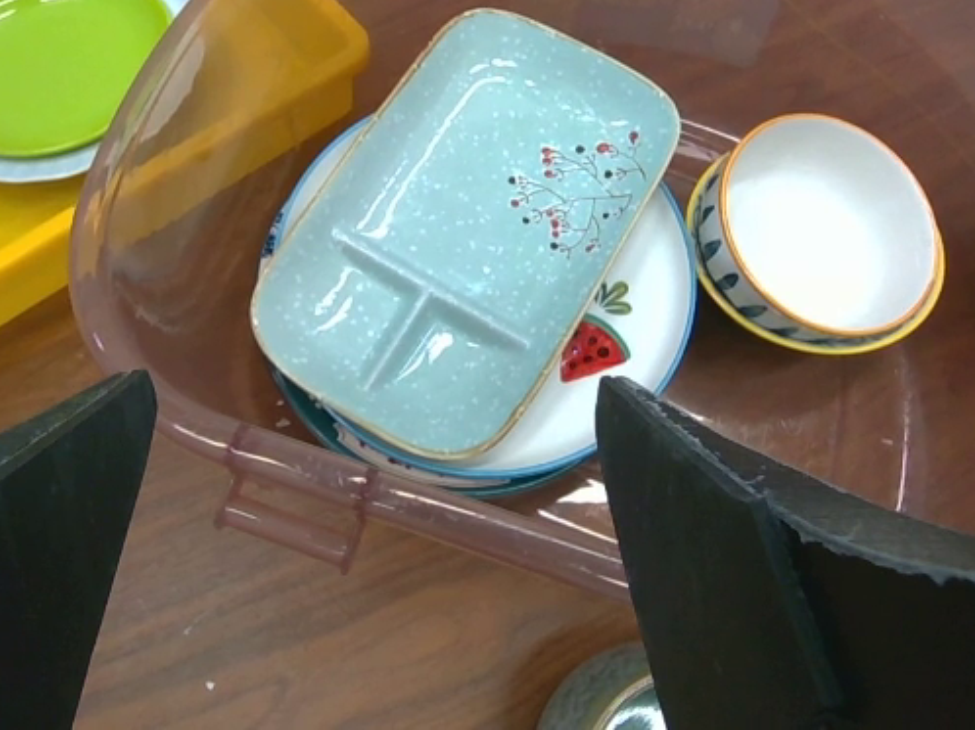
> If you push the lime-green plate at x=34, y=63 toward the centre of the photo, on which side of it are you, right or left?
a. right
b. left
b
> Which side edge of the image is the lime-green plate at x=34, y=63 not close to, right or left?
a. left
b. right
b
